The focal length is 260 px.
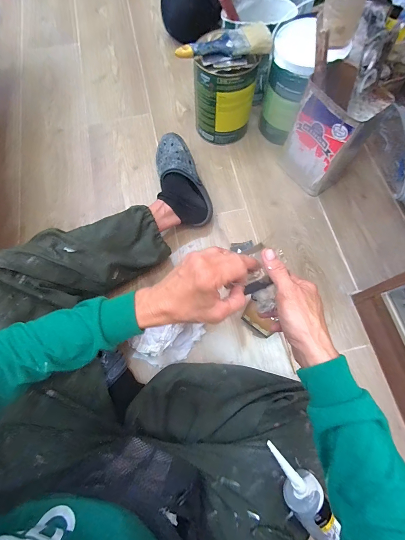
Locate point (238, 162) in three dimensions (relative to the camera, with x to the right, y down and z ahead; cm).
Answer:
(10.7, -31.5, 75.8)

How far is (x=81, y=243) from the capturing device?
493 millimetres

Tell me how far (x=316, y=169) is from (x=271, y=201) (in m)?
0.132

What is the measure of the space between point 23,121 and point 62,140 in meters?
0.146

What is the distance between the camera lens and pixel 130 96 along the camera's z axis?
0.832m

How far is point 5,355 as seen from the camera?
10.76 inches

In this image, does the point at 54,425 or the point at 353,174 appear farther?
the point at 353,174

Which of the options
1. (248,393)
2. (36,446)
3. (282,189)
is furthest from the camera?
(282,189)

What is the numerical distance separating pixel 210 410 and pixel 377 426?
0.300m

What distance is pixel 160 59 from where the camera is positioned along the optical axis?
35.09 inches

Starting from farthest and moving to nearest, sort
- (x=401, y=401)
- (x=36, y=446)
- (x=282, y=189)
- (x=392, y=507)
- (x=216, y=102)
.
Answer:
1. (x=282, y=189)
2. (x=216, y=102)
3. (x=401, y=401)
4. (x=36, y=446)
5. (x=392, y=507)

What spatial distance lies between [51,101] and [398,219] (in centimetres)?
105.2

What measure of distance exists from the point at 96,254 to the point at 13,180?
0.444 meters

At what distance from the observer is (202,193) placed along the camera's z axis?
0.634 m

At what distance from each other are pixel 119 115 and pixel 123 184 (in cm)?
25.3

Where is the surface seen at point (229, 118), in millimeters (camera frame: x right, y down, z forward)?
(72, -410, 698)

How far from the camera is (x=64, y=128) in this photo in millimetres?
792

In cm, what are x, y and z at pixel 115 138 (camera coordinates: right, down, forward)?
(-26.2, -39.5, 77.9)

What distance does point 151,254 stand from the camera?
56.4 cm

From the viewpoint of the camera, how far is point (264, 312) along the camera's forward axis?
37.0cm

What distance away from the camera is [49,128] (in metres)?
0.787

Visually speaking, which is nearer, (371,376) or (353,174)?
(371,376)

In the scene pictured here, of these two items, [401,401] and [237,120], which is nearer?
[401,401]
